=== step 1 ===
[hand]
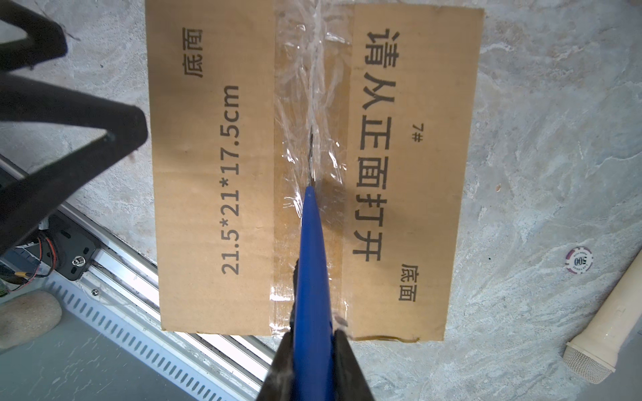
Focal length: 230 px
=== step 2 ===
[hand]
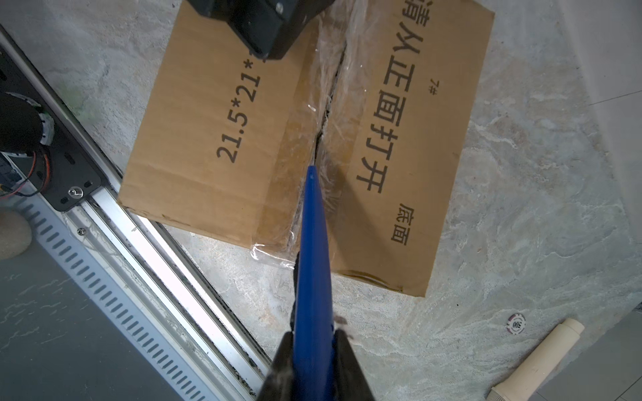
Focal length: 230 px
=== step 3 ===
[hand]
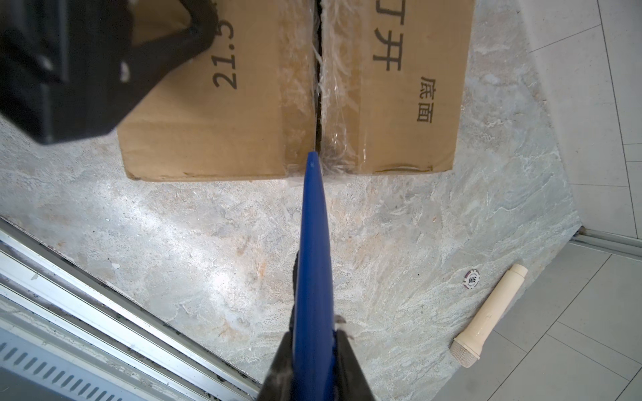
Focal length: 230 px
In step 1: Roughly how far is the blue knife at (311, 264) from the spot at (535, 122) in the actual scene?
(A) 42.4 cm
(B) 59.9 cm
(A)
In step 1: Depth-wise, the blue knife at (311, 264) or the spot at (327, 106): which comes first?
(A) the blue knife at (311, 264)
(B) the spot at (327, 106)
(A)
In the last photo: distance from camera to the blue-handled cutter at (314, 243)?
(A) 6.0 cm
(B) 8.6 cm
(B)
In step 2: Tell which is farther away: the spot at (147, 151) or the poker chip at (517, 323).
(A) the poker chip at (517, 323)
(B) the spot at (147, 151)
(A)
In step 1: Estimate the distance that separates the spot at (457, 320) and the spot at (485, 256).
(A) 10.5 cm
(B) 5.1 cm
(A)
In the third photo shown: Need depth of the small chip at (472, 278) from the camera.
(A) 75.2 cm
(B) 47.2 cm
(B)
